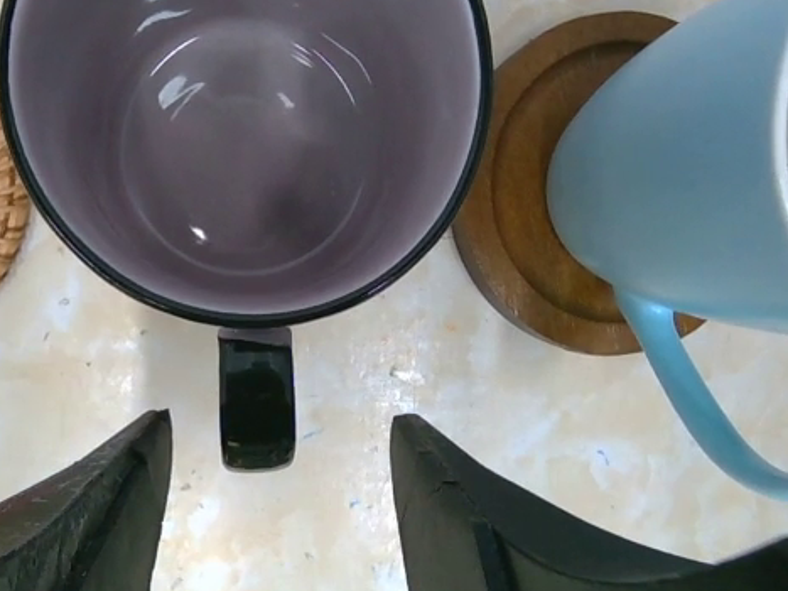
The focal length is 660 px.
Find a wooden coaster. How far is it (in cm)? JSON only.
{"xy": [518, 260], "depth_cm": 21.5}
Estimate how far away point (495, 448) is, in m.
0.230
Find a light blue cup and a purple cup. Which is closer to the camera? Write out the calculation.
Light blue cup: pixel (694, 181), depth: about 13.8 cm
Purple cup: pixel (248, 108), depth: about 19.0 cm
Depths: 13.8 < 19.0
Closer: light blue cup
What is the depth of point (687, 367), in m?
0.182
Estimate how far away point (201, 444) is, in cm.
21.8
